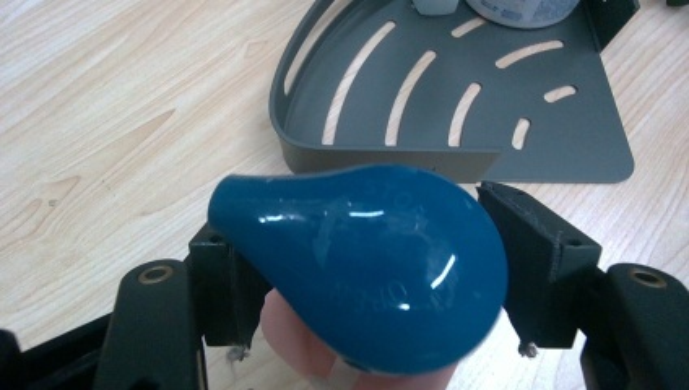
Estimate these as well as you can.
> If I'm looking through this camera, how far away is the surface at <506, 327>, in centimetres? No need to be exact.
The distance between the lens and the surface at <506, 327> is 19 centimetres.
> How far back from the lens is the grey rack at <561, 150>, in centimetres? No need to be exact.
The distance between the lens and the grey rack at <561, 150> is 22 centimetres.
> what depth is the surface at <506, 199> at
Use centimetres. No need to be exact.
The distance from the camera to the surface at <506, 199> is 9 centimetres.
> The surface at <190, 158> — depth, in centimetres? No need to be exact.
The range from the camera to the surface at <190, 158> is 23 centimetres.
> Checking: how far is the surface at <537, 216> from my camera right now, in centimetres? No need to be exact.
From the lens, the surface at <537, 216> is about 8 centimetres away.
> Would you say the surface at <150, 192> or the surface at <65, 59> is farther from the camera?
Of the surface at <150, 192> and the surface at <65, 59>, the one sitting further away is the surface at <65, 59>.
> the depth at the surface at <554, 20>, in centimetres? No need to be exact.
The estimated depth of the surface at <554, 20> from the camera is 25 centimetres.
